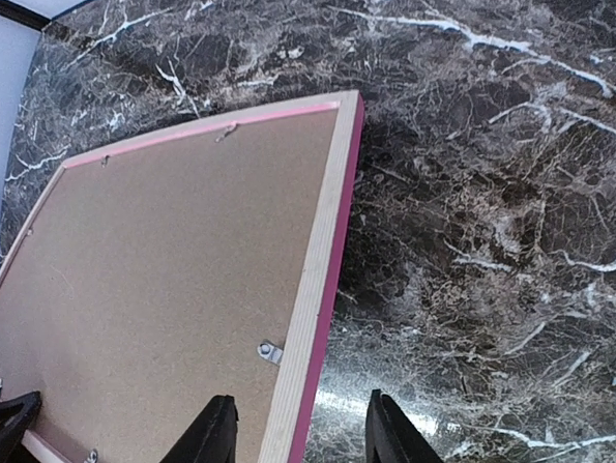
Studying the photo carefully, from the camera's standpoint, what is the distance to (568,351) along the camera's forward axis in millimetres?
227

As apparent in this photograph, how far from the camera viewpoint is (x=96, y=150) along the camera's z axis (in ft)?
1.23

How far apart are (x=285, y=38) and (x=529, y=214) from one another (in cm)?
28.1

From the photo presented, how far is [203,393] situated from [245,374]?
0.094ft

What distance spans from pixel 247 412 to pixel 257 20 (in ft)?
1.20

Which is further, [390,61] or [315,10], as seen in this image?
[315,10]

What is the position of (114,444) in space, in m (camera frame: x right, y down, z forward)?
(-0.120, 0.134, 0.171)

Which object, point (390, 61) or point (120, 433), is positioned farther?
point (390, 61)

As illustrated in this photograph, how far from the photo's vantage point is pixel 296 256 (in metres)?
0.19

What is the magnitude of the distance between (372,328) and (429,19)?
28.3 cm

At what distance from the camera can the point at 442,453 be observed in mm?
260

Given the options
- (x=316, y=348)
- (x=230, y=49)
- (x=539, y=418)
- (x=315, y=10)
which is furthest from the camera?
(x=230, y=49)

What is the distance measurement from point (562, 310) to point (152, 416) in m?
0.30

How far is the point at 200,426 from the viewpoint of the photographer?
0.07 metres

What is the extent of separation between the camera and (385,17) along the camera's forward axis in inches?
11.32

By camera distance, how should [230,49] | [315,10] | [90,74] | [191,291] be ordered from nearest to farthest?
[191,291], [315,10], [230,49], [90,74]

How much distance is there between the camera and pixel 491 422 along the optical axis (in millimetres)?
247

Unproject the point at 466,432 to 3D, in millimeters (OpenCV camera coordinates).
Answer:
(139, 174, 254)

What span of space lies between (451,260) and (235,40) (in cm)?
31.2

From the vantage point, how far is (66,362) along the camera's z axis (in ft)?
0.73

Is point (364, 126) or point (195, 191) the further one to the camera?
point (364, 126)

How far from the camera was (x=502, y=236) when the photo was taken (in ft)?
0.83

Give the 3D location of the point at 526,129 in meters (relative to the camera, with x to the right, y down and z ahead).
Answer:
(0.180, -0.083, 0.246)
